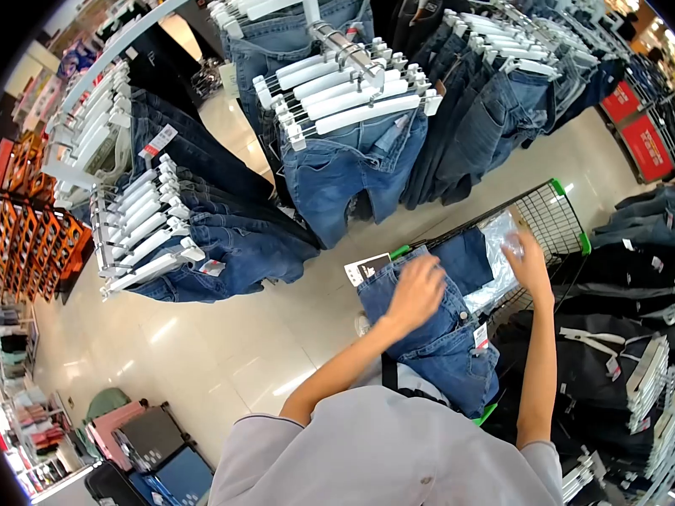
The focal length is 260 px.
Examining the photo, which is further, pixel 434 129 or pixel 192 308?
pixel 192 308

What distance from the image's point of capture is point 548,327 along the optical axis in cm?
33.3

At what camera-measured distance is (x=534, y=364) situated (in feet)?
1.097

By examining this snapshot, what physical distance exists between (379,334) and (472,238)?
0.771 meters

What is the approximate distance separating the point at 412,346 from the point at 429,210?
1250 millimetres

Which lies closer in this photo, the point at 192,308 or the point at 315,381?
the point at 315,381

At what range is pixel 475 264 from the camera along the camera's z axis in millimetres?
987

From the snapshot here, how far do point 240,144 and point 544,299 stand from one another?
77.73 inches

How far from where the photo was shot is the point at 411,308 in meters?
0.439

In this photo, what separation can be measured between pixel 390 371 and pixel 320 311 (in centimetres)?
105.9

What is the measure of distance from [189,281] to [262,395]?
1213 millimetres

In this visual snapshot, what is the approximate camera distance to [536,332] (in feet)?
1.139

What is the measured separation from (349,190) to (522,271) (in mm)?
531

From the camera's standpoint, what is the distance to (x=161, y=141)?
1.360ft

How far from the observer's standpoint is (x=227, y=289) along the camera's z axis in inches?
29.48

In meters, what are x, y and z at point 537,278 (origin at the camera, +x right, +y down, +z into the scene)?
(0.364, 0.040, 0.367)

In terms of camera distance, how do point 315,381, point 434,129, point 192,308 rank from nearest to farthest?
1. point 315,381
2. point 434,129
3. point 192,308

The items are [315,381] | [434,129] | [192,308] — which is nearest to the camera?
[315,381]

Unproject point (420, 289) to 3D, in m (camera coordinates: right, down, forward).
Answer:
(0.149, 0.066, 0.445)

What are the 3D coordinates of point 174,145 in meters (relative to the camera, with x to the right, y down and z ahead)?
(-0.379, -0.252, 0.471)

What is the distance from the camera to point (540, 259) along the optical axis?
37.3 centimetres

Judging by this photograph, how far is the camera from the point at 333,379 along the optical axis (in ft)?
1.350

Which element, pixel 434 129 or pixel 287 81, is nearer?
pixel 287 81
